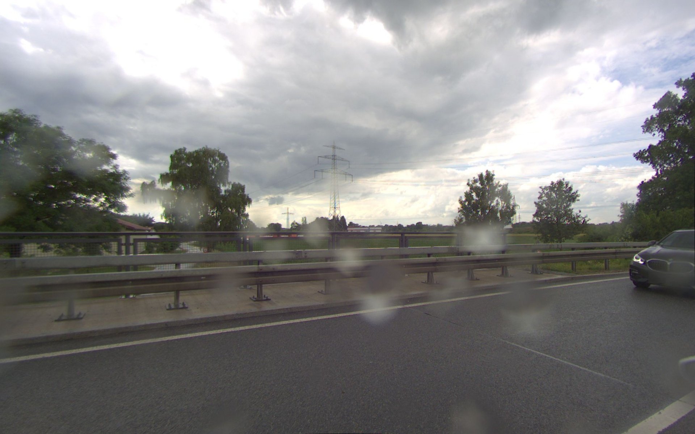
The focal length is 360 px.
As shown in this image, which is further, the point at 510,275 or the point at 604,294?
the point at 510,275

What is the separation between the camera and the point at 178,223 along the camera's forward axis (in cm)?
4601

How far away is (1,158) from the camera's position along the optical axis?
18.0 meters

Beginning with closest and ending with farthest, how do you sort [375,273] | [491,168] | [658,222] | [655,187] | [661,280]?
[375,273] < [661,280] < [658,222] < [491,168] < [655,187]

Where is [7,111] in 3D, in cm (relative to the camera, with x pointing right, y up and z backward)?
(-2009, 609, -2091)

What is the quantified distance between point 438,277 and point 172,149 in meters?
48.0

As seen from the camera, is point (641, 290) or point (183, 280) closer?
point (183, 280)

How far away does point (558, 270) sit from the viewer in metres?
10.2

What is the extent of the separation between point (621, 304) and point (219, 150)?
4838 cm

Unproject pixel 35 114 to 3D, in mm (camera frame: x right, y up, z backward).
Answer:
(-18120, 5819, -20534)

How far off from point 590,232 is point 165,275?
56.4 meters

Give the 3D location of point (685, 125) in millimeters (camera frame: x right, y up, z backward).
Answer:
(48664, 13106, -51750)

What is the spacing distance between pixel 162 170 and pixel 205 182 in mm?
5209

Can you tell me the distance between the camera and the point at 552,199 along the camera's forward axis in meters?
43.5

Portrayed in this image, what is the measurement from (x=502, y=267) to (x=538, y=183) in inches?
1626

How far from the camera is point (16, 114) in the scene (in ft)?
67.1

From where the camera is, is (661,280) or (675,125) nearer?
(661,280)

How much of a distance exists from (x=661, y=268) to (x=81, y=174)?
24.5 metres

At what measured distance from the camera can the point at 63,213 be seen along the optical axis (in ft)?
70.4

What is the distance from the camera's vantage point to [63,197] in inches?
736

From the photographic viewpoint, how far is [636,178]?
6307cm

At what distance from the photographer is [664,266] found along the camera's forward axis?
8283 millimetres

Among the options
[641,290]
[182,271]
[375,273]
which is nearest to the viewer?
[182,271]
